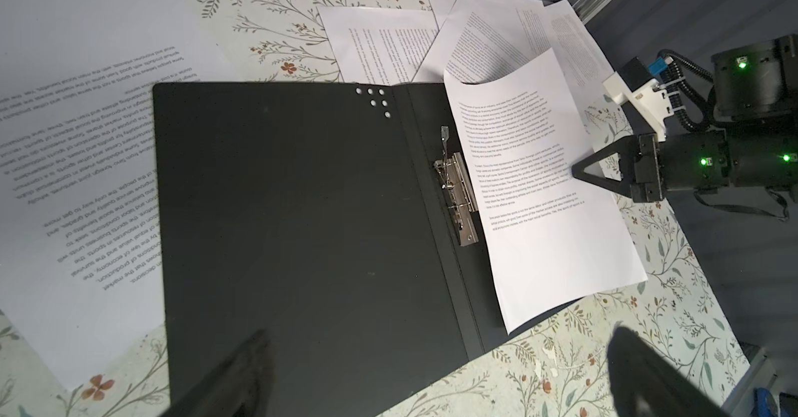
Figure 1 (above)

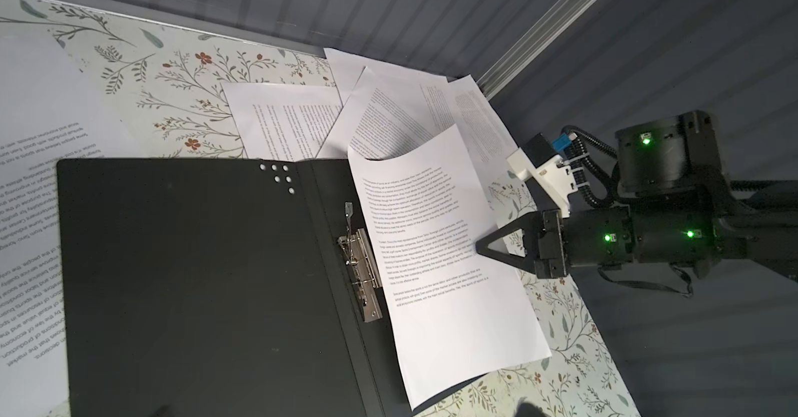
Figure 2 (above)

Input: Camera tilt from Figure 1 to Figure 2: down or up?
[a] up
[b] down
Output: a
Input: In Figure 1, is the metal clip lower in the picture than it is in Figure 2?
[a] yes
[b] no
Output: b
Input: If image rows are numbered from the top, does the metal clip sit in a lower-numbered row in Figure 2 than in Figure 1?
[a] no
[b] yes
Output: a
